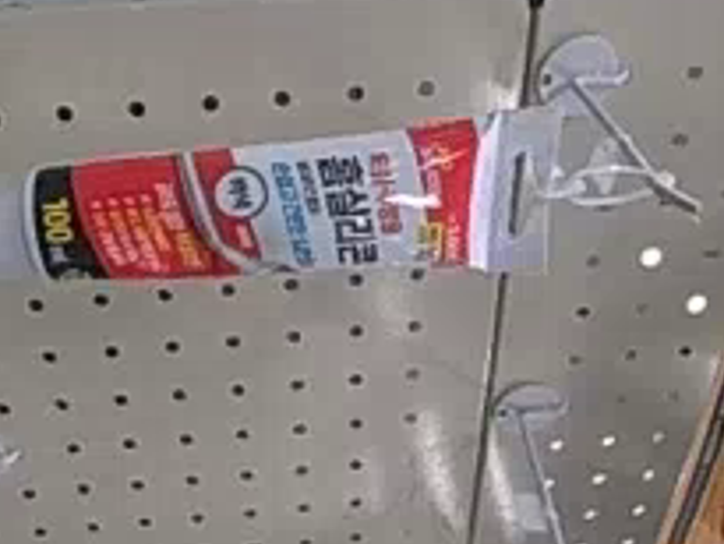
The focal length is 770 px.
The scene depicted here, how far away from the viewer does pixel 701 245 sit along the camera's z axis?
375 mm

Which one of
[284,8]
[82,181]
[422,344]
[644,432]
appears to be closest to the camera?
[82,181]

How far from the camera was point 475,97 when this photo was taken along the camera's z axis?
0.319 m

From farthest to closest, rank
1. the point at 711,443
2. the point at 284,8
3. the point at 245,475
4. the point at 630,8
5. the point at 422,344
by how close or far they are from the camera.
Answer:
1. the point at 245,475
2. the point at 422,344
3. the point at 711,443
4. the point at 630,8
5. the point at 284,8

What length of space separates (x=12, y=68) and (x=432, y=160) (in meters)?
0.171

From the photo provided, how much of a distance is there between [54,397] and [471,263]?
223 mm

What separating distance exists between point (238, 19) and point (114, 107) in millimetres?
60

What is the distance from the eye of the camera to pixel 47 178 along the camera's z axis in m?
0.208

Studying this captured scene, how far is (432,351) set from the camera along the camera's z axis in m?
0.381

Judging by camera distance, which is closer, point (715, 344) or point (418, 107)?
point (418, 107)

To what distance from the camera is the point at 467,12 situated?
301 millimetres

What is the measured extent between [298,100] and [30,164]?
0.112 metres

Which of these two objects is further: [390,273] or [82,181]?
[390,273]

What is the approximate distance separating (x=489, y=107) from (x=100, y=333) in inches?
7.82

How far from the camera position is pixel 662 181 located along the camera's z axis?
24.8cm

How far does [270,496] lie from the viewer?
41.3 centimetres

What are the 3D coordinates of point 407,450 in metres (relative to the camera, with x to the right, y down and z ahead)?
(0.023, 0.095, 0.412)

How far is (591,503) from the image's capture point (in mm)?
457

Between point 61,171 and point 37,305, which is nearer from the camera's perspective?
point 61,171

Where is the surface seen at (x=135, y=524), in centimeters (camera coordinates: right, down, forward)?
(-12.4, 13.9, 40.8)

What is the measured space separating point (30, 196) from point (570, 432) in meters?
0.318

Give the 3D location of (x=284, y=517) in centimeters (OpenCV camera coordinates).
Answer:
(-4.4, 13.7, 42.3)

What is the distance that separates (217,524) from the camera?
418 mm
